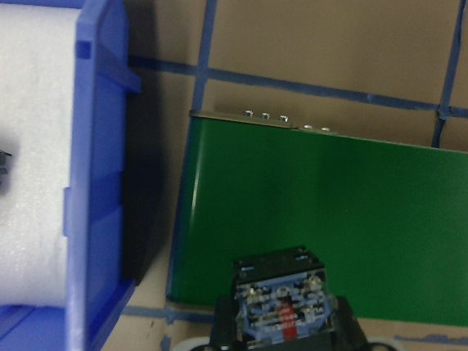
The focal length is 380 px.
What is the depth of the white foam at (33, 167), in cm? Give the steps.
Actual size ≈ 25.6 cm
Edge pixels: (33, 6), (33, 304)
Size in pixels = 304 − 6 = 298 px
Depth = focal length × actual size ÷ size in pixels = 380 × 25.6 ÷ 298 = 32.6 cm
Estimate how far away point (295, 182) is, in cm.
30.7
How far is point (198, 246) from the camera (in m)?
0.304
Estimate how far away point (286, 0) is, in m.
0.356
